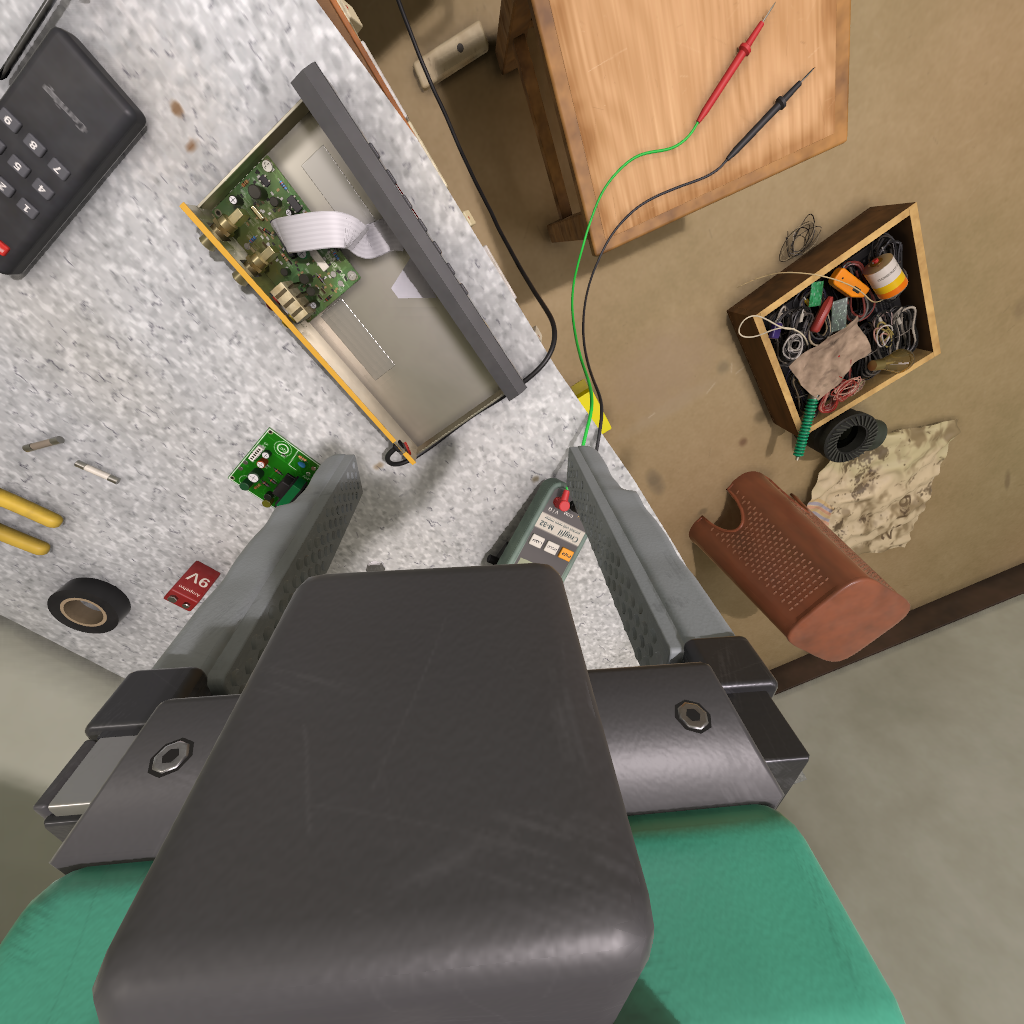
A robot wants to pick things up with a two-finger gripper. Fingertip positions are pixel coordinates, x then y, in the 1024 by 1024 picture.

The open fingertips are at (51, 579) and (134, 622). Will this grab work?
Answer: Yes

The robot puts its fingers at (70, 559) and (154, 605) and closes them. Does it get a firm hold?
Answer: No

